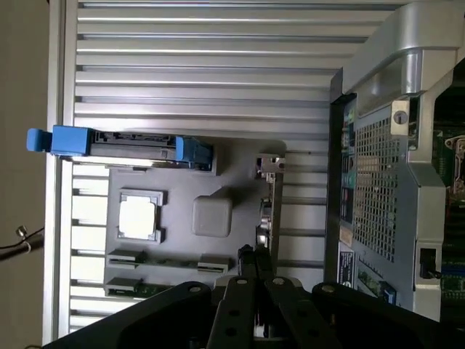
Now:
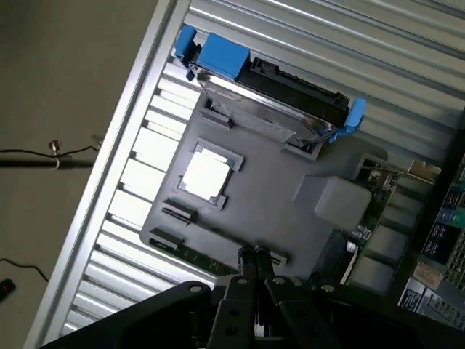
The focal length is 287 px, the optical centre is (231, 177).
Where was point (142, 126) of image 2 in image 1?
[73, 195]
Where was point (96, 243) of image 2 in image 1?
[70, 308]
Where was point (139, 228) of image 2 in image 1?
[102, 282]
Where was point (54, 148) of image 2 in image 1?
[21, 234]
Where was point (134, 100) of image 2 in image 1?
[59, 176]
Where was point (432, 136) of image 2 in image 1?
[316, 114]
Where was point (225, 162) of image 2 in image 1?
[149, 201]
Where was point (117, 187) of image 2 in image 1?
[71, 254]
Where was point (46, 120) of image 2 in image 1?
[22, 203]
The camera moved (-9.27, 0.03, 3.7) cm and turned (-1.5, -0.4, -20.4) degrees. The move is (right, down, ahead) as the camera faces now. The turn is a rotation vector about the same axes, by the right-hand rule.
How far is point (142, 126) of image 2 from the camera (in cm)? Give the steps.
In image 1: (73, 195)
Lens distortion: small
With the camera's turn undone = (73, 195) rotated by (1.5, 0.4, 20.4) degrees = (80, 132)
Disparity in x = 80 − 142 = -62 px
Pixels from centre = 80 − 231 = -151 px
Depth = (focal length × move right − pixels from centre × move ahead) / disparity = (287 × (-9.27) − (-151) × 3.7) / (-62) = (-2660.49 − (-558.7)) / (-62) = -2101.79 / (-62) = 33.9 cm
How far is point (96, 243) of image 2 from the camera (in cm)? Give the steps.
In image 1: (70, 308)
Lens distortion: small
With the camera's turn undone = (70, 308) rotated by (1.5, 0.4, 20.4) degrees = (40, 236)
Disparity in x = 40 − 96 = -56 px
Pixels from centre = 40 − 231 = -191 px
Depth = (focal length × move right − pixels from centre × move ahead) / disparity = (287 × (-9.27) − (-191) × 3.7) / (-56) = (-2660.49 − (-706.7)) / (-56) = -1953.79 / (-56) = 34.9 cm
